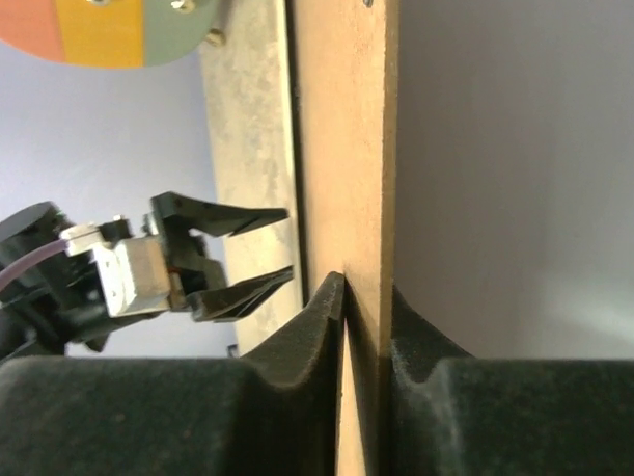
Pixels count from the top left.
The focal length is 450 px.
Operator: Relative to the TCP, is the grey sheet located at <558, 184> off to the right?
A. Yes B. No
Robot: A. Yes
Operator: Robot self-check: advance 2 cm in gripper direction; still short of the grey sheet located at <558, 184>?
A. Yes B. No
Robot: A. Yes
